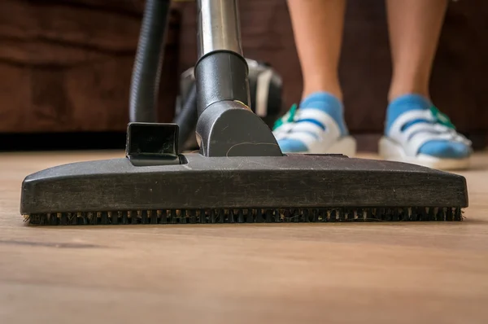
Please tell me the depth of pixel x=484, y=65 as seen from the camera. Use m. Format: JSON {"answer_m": 1.65}
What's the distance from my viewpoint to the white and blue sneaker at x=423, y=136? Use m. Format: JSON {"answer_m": 1.14}
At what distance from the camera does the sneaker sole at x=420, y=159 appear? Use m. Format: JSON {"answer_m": 1.13}
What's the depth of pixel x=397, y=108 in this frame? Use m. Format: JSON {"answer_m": 1.23}
